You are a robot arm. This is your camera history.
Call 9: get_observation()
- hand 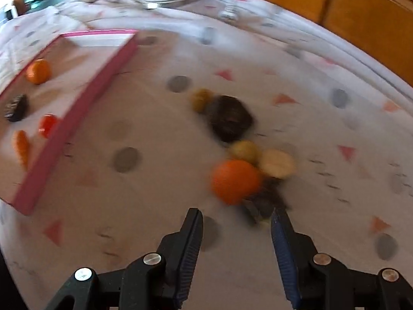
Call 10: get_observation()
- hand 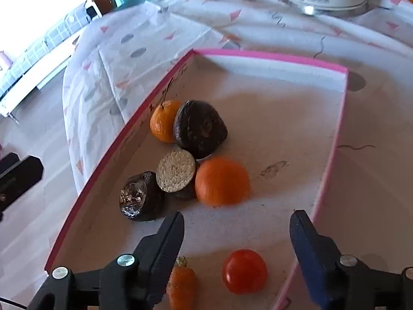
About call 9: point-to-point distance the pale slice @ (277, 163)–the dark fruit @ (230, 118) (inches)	2.6
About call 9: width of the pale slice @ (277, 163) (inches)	1.4
